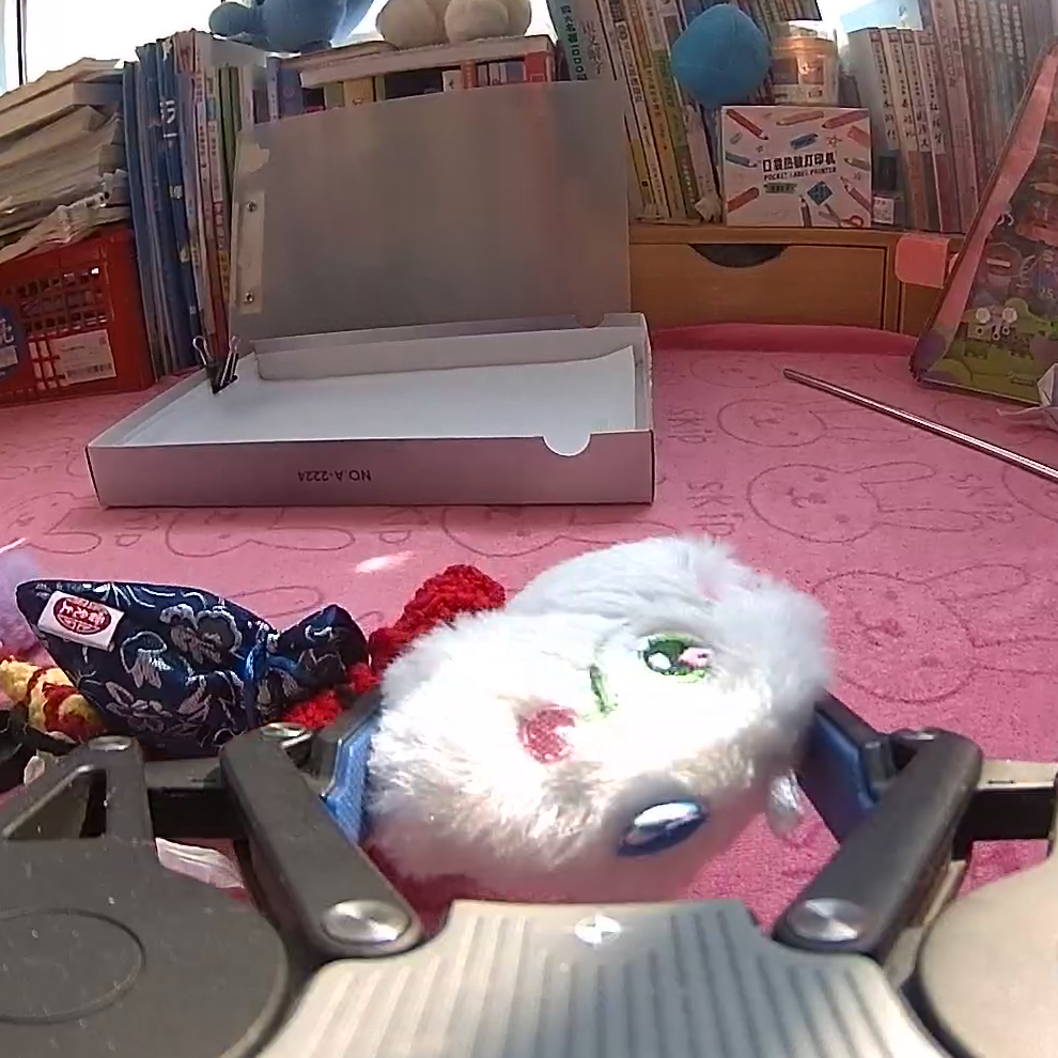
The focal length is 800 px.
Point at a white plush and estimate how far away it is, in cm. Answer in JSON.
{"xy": [553, 671], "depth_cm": 11.1}
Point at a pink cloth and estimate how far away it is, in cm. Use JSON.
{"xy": [974, 613], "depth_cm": 26.7}
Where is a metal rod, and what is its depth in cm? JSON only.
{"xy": [980, 445], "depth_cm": 39.7}
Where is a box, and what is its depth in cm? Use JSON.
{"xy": [796, 165], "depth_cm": 55.5}
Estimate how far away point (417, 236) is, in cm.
56.0
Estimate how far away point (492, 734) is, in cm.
10.4
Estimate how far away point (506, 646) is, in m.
0.115
